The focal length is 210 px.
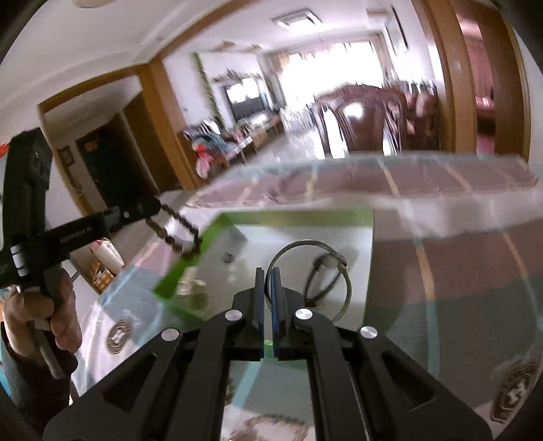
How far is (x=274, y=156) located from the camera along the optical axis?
11.390 ft

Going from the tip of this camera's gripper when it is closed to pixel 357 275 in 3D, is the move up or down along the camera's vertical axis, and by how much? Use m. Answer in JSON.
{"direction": "down", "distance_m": 0.038}

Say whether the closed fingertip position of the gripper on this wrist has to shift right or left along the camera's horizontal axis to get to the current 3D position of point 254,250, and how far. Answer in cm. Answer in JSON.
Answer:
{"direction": "left", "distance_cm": 2.8}

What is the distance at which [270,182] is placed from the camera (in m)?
0.61

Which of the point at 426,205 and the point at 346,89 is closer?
the point at 426,205

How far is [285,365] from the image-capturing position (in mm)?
195

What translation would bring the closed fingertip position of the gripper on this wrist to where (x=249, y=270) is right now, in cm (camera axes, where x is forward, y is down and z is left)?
(21.0, 4.6, 3.3)

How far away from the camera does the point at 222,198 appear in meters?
0.62

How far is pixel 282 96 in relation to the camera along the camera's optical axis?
16.683 ft

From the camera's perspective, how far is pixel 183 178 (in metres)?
3.25

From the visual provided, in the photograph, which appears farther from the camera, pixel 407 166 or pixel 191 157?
pixel 191 157

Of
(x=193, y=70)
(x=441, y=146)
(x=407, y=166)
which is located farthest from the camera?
(x=193, y=70)

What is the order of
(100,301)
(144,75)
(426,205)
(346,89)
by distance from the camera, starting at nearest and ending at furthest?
1. (426,205)
2. (100,301)
3. (346,89)
4. (144,75)

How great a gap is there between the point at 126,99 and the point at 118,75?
0.99 metres

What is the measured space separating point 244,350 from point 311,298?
0.674 ft

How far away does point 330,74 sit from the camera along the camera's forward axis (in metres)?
4.27

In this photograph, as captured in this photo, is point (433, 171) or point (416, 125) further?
point (416, 125)

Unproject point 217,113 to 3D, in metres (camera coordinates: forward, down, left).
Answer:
(3.538, -2.065, 0.980)

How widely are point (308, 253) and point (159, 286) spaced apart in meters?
0.23

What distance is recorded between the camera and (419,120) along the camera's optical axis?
1.69 meters

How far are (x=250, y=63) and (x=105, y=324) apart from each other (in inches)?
225.38

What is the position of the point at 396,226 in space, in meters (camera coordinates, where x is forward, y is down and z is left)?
(0.311, 0.009, -0.220)

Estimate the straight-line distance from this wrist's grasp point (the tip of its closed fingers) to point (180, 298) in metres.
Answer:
0.18

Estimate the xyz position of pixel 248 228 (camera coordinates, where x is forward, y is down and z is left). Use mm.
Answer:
(380, 13, 37)

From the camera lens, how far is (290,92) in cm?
496.1

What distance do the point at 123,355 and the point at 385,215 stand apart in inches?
21.02

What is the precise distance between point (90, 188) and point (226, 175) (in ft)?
14.33
